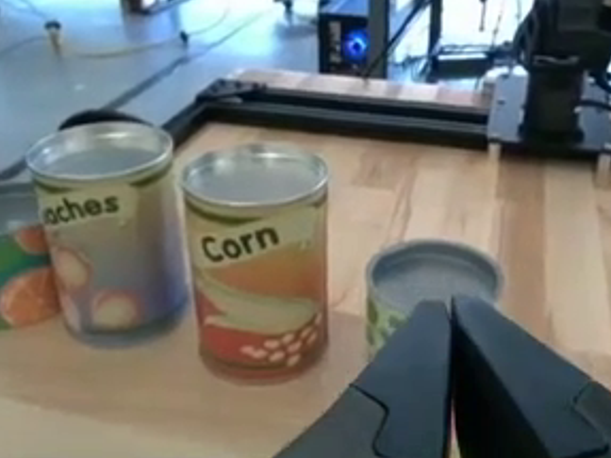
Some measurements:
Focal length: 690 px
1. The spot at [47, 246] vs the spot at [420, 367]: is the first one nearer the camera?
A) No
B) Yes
A
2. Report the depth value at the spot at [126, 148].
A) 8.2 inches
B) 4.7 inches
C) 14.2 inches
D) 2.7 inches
C
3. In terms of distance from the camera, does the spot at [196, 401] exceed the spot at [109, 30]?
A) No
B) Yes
A
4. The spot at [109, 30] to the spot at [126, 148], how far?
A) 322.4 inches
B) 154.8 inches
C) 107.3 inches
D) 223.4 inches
B
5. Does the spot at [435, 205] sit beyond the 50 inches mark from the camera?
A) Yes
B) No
B
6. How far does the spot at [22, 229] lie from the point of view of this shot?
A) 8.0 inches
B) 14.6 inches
B
